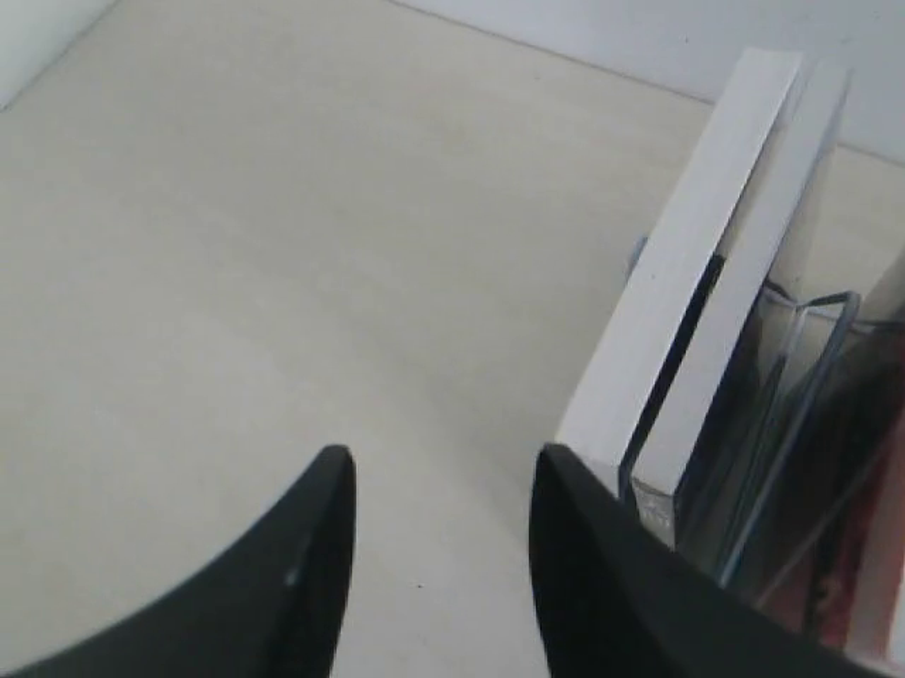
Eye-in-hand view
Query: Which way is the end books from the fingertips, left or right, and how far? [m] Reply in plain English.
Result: 0.073 metres to the right, more or less.
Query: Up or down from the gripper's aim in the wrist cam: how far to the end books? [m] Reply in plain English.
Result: 0.022 metres up.
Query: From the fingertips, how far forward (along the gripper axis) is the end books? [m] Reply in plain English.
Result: Still 0.088 metres.
